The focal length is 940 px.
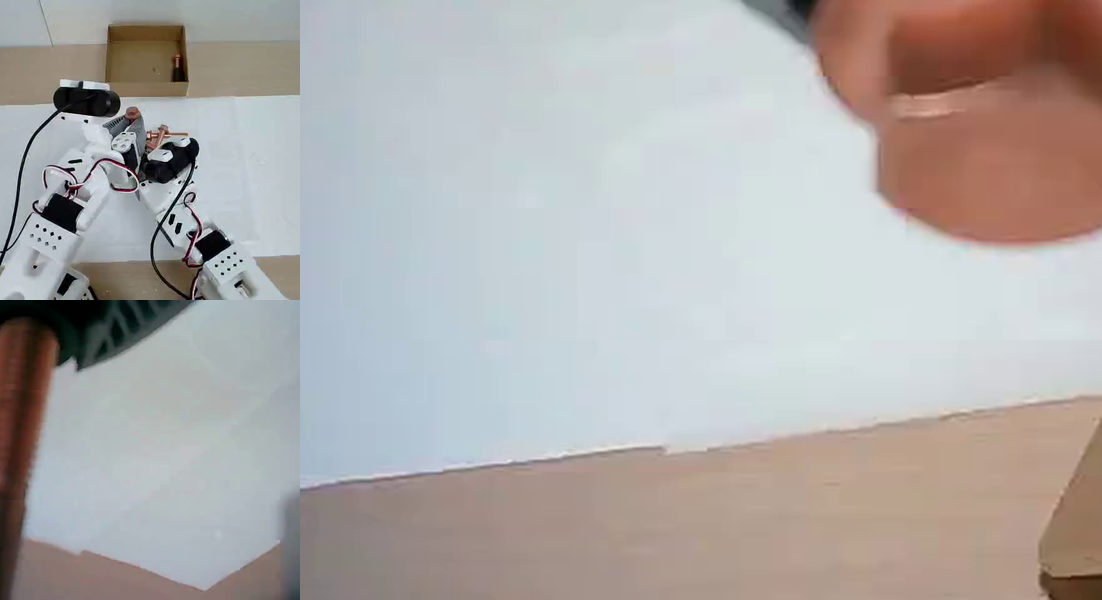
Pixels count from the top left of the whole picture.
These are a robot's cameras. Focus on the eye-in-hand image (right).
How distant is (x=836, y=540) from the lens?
0.22 metres

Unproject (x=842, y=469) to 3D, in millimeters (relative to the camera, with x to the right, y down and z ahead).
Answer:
(31, 38, 209)

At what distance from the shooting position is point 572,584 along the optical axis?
236 millimetres

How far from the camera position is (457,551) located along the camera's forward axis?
24.0cm

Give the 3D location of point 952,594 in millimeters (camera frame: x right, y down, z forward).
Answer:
(57, 67, 215)

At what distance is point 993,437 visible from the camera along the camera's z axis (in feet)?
0.65

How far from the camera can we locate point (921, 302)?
191mm

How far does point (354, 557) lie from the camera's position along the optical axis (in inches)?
9.53

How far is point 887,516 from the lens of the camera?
0.21 m

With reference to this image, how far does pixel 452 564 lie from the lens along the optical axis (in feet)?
0.79

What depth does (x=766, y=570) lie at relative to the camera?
22.3 centimetres
